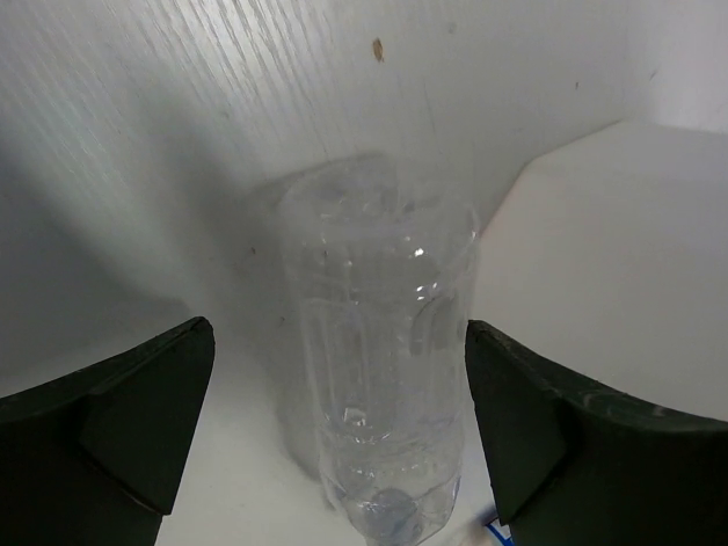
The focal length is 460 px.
(1) Measure point (336, 133) to point (703, 472), straight line.
Options: 0.133 m | 0.195 m
Solution: 0.133 m
(2) Give the depth of point (336, 133) relative to the camera.
Options: 0.154 m | 0.231 m | 0.103 m
Solution: 0.154 m
(3) Point (703, 472) — depth?
Options: 0.108 m | 0.050 m | 0.235 m | 0.511 m
Solution: 0.050 m
